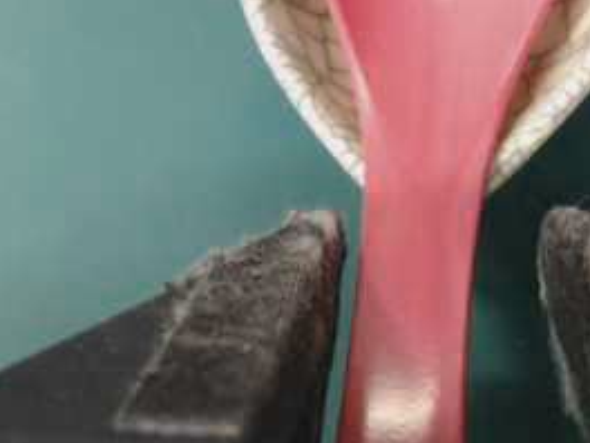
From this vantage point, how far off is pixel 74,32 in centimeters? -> 22 cm
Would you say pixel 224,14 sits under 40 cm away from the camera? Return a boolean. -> True
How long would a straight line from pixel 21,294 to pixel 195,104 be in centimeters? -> 4 cm
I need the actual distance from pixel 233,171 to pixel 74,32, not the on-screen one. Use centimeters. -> 4 cm
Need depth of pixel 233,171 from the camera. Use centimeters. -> 21 cm
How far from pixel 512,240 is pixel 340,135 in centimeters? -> 3 cm
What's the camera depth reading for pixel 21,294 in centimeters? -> 20 cm
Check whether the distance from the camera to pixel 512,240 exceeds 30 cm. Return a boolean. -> False
